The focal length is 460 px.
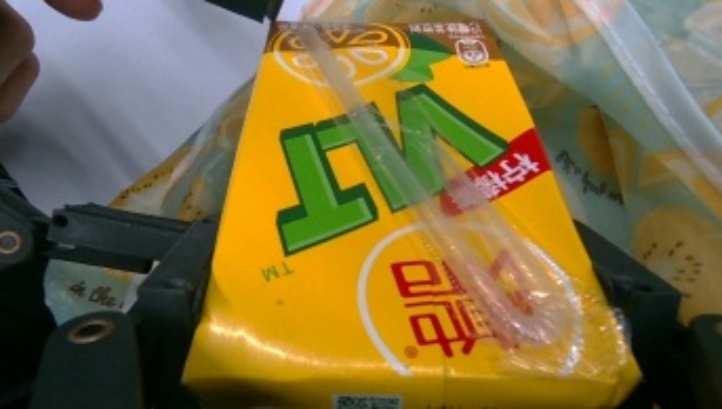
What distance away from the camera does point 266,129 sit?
0.287 ft

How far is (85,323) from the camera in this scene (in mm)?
61

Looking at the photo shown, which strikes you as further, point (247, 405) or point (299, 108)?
point (299, 108)

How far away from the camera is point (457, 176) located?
0.259 feet

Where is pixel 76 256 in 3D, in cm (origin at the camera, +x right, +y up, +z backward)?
(-7.4, -1.3, -11.6)

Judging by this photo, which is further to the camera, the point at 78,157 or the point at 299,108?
the point at 78,157

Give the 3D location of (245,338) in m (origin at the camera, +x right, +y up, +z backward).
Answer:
(-0.015, -0.018, -0.060)

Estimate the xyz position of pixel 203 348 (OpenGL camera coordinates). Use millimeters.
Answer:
(-21, -19, -60)

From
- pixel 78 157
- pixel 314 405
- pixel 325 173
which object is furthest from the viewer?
pixel 78 157

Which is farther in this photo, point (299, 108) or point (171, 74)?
point (171, 74)

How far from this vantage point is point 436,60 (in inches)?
4.01

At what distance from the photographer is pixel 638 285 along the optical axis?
0.224ft

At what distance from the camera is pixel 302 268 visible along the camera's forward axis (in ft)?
0.22

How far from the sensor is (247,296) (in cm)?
6.4

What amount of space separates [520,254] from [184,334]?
5.0cm

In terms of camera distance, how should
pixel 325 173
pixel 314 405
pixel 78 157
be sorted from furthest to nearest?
pixel 78 157, pixel 325 173, pixel 314 405

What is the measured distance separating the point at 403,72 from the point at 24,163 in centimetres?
19.0

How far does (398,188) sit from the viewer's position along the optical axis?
3.03 inches

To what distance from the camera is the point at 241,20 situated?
0.22 m

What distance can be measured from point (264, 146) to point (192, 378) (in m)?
0.04

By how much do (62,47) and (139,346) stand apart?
0.22 m

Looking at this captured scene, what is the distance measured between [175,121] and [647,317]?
7.49 inches
